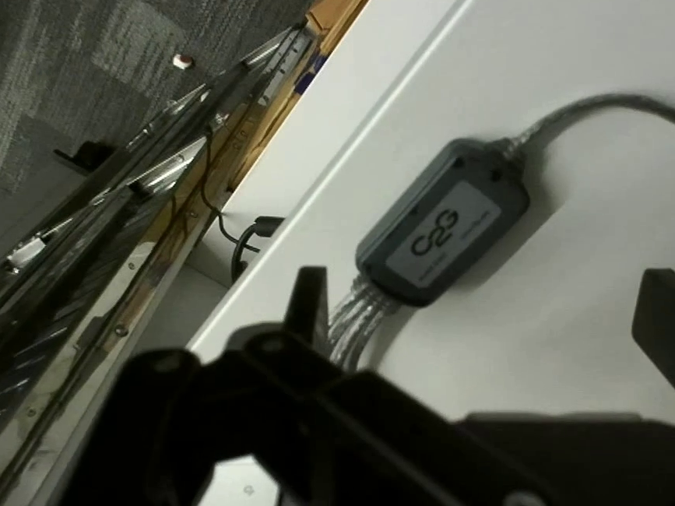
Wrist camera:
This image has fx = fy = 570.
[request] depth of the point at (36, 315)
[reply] 56.0 cm.
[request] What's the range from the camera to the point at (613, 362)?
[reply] 20.6 cm.
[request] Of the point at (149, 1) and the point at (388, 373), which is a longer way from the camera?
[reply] The point at (149, 1).
